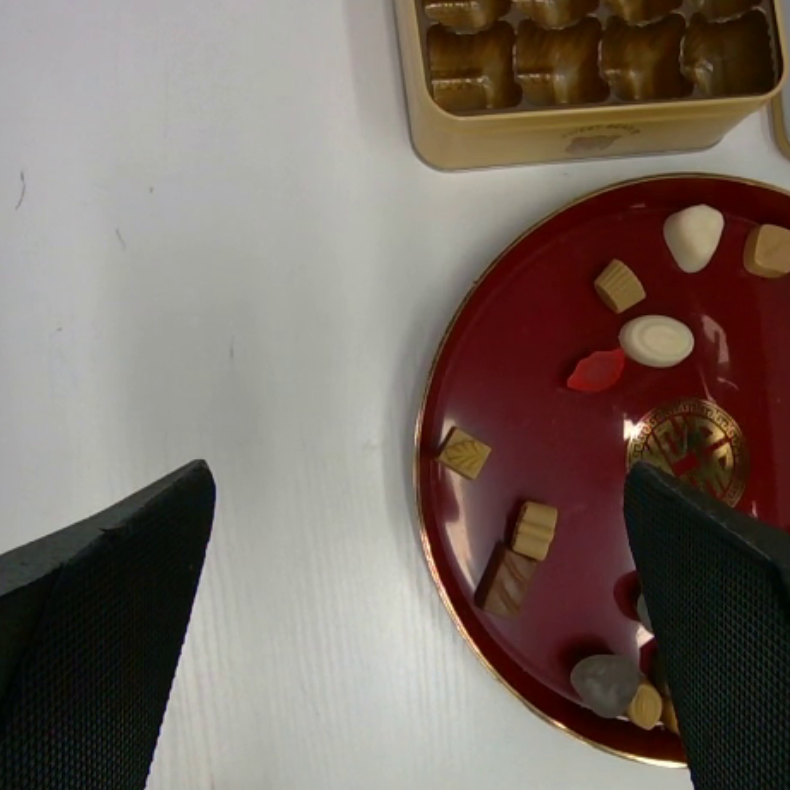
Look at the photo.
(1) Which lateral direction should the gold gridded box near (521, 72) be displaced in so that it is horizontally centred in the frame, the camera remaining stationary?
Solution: left
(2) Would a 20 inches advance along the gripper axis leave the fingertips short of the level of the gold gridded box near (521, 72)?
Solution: nope
